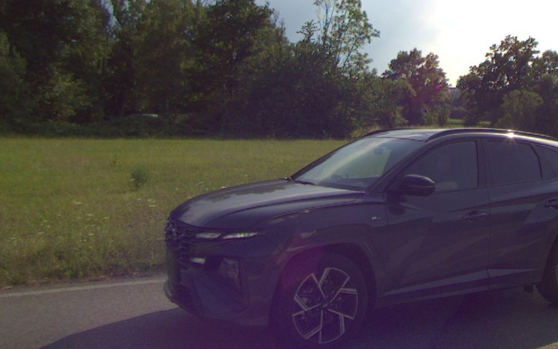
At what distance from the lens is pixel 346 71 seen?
51761 mm

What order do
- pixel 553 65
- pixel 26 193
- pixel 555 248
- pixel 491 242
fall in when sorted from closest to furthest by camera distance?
pixel 491 242, pixel 555 248, pixel 26 193, pixel 553 65

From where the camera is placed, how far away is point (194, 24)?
5244 cm

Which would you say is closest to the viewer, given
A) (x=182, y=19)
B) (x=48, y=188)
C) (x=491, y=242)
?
(x=491, y=242)

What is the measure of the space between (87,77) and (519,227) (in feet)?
183

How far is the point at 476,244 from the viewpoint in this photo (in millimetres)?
4686

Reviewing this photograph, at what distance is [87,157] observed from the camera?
2079 centimetres

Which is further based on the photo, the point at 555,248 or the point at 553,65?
the point at 553,65

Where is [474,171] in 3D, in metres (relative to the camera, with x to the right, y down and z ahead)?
(1.71, -0.02, 4.82)

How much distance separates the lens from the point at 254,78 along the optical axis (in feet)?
159

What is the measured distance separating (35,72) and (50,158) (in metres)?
30.3

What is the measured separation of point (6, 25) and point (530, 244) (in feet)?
159

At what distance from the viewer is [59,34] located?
4940 centimetres

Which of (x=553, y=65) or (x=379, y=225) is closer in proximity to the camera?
(x=379, y=225)

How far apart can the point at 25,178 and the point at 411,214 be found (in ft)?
38.5

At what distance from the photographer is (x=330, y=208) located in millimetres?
4652

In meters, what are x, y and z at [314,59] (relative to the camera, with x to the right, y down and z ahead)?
(3.33, -10.02, 52.40)

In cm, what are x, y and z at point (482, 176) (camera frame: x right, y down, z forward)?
(178, 2, 481)

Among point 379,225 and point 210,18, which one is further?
point 210,18

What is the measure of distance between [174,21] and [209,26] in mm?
4073

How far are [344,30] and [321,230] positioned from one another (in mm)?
51554

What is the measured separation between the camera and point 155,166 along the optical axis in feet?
56.4

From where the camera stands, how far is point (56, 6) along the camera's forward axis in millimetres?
47702
